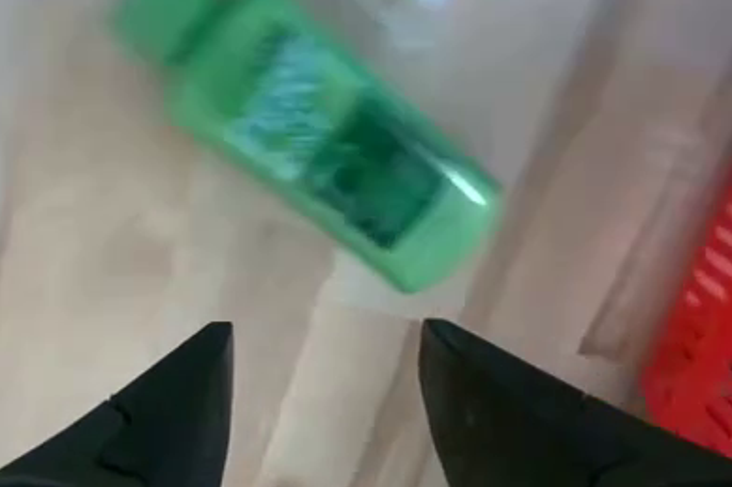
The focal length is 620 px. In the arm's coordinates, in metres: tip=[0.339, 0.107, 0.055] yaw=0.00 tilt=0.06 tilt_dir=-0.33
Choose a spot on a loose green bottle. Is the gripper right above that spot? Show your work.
Loose green bottle: at (309, 153)
Where the gripper would land: (308, 233)
Error right in the image ≈ -0.002 m
Error up in the image ≈ 0.029 m
Image right, in the arm's axes = (cos(yaw), sin(yaw)) = (cos(0.00), sin(0.00)) = (1.000, 0.000)
Image up, in the arm's axes = (-sin(yaw), cos(yaw)) = (0.000, 1.000)
Move = error right * image right + error up * image up = -0.002 * (1.000, 0.000) + 0.029 * (0.000, 1.000) = (-0.002, 0.029) m
Goal = tip + move = (0.339, 0.107) + (-0.002, 0.029) = (0.337, 0.136) m
Distance to move = sqrt((-0.002)^2 + 0.029^2) = 0.029 m
Lined up (within 0.02 m)? 0.029 >= 0.02, so no
